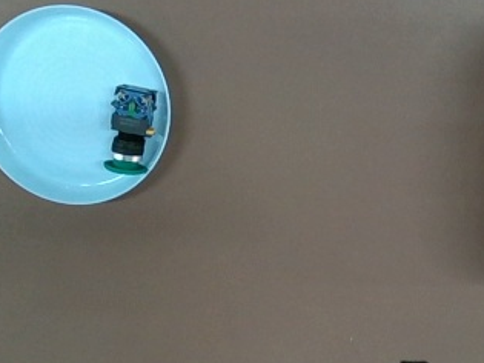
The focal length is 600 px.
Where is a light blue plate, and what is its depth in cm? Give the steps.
Pixel: (53, 66)
Opposite edges: (71, 5), (71, 203)
Size in pixels = 203 - 5 = 198 px
True size ≈ 18.5 cm
Distance from the camera = focal length · true size / size in pixels = 600 · 18.5 / 198 = 56.1 cm
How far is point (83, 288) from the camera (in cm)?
60.5
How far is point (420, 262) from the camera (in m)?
0.579
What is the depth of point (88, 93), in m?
0.558
